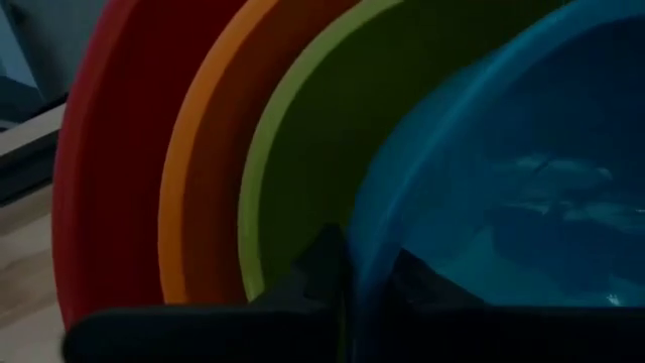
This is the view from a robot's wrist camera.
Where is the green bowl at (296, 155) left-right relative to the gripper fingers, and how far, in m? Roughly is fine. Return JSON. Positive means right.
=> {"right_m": -0.02}
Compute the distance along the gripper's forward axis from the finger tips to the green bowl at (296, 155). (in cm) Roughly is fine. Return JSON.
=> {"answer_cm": 1}
